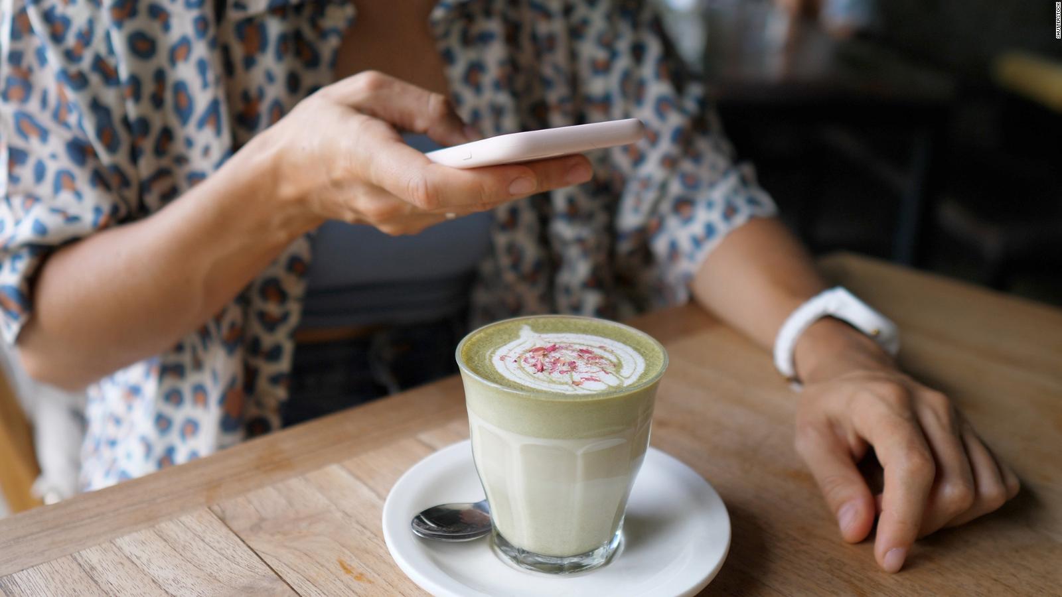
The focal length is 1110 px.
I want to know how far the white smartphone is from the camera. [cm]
45.2
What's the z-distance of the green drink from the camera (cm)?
44.0
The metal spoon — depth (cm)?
47.7
